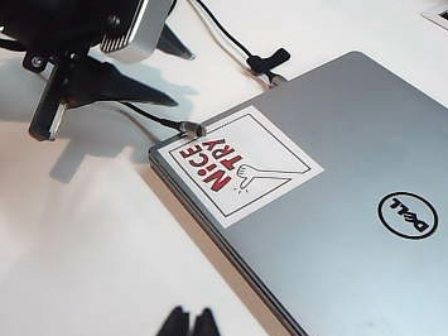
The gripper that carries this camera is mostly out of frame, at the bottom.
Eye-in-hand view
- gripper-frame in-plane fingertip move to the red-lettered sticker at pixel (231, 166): left 0.9 cm; down 17.7 cm
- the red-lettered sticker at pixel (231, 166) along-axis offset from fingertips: 27.9 cm
